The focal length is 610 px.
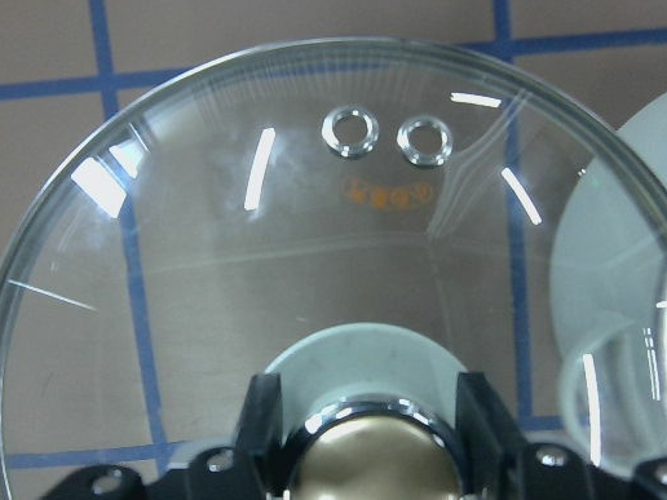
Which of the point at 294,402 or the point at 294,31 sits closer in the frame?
the point at 294,402

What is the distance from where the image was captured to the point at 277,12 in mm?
368

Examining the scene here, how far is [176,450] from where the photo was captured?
40.4cm

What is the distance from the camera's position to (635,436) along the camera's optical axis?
0.216 metres

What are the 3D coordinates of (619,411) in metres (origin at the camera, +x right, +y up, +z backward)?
(0.105, -0.059, -0.221)

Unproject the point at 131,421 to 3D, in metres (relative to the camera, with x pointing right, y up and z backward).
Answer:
(-0.132, -0.112, -0.390)

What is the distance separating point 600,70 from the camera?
36.9 centimetres

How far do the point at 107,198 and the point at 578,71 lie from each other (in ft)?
0.957

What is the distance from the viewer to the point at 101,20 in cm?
36.9

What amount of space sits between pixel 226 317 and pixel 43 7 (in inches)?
8.71

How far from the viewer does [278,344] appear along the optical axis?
395mm

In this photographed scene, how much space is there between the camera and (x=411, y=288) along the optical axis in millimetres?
388

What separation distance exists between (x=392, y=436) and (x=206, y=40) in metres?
0.306

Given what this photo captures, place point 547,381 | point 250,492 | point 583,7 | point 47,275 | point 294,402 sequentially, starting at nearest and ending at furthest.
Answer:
point 250,492 < point 294,402 < point 47,275 < point 583,7 < point 547,381

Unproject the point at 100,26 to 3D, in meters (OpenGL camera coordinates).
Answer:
(-0.142, 0.136, -0.370)

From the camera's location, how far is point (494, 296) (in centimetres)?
38.9

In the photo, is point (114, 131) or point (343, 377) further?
point (114, 131)

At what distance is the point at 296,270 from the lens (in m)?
0.374

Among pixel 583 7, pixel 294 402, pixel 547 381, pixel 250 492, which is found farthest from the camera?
pixel 547 381

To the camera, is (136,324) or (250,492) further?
(136,324)

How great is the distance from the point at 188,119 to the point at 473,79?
0.096m

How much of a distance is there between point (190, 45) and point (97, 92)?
0.065m

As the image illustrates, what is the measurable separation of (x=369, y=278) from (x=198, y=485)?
28.7 cm
